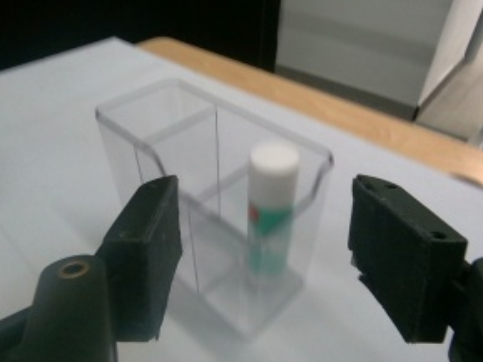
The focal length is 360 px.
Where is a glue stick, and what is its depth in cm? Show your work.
Position in the image: (274, 160)
Edge pixels: (268, 274), (275, 143)
Span in the image = √((275 - 268)² + (274 - 143)²) = 131 px
True span ≈ 6.7 cm
Depth = focal length · true span / span in the image = 360 · 6.7 / 131 = 18.4 cm
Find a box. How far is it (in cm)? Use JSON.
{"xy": [177, 132], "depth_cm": 21.2}
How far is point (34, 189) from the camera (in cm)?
31.6
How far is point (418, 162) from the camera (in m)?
0.371
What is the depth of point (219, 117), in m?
0.226
